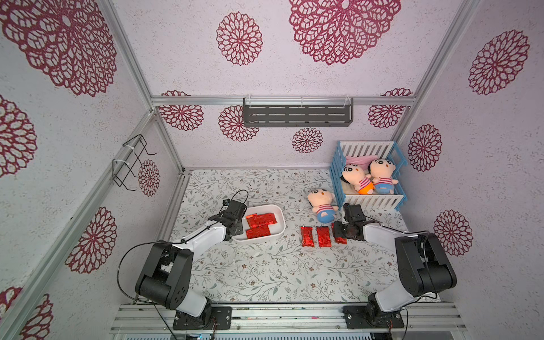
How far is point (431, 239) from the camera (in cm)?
49.4
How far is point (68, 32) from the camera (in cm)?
58.5
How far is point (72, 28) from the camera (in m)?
0.596
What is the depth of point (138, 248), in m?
0.471
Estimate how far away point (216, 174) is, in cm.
121.8
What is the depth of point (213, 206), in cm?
107.5
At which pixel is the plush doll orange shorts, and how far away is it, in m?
(354, 175), 1.030 m
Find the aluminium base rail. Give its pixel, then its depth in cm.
(133, 318), 76.5 cm
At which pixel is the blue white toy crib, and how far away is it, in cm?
(365, 174), 105.3 cm
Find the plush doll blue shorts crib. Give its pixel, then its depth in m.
(381, 170), 1.020 m
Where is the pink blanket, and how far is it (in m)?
(363, 162), 1.117 m
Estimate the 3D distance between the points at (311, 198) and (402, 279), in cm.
56.7
